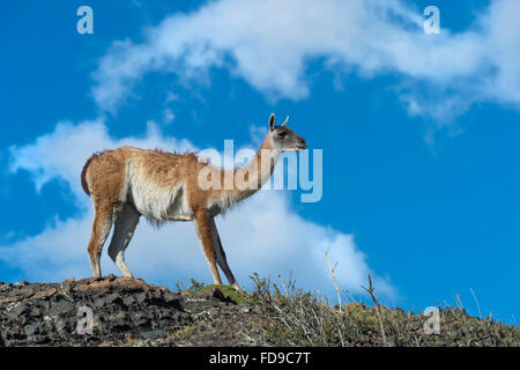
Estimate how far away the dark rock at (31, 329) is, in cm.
1034.4
